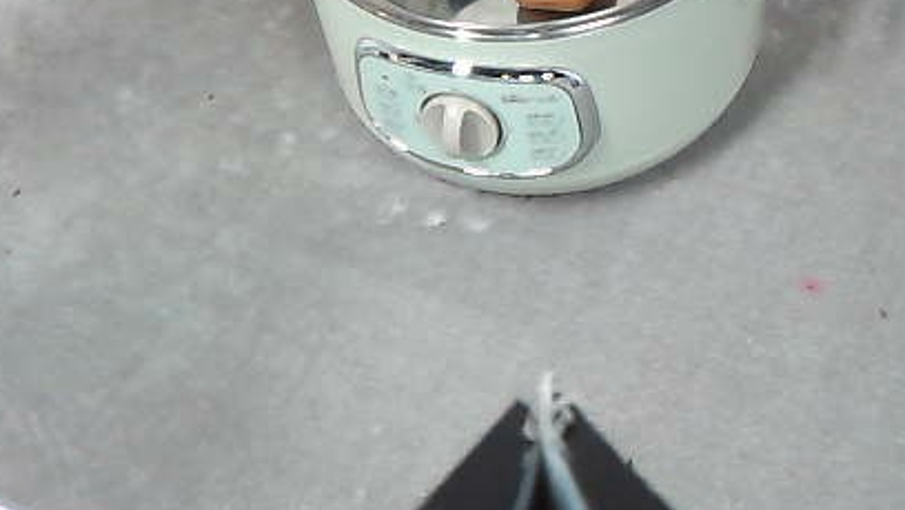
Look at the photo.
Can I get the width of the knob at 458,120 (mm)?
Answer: A gripper closing on the knob at 458,120 needs an opening of about 38 mm.
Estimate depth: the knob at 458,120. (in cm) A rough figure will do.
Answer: In camera coordinates, the knob at 458,120 has a depth of 46 cm.
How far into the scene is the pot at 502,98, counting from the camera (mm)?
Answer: Along the camera's viewing axis, the pot at 502,98 is 454 mm out.
